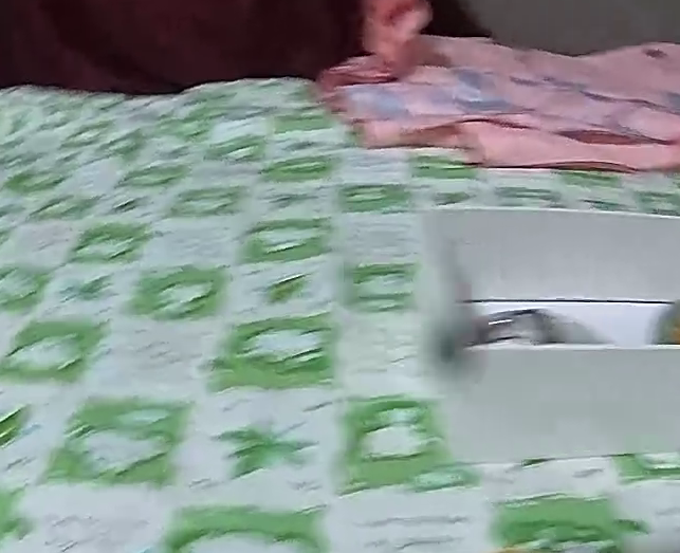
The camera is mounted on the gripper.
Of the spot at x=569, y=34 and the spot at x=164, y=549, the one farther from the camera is the spot at x=569, y=34.
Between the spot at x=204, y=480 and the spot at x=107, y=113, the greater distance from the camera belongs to the spot at x=107, y=113.
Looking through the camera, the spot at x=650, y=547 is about 6.5 inches away.
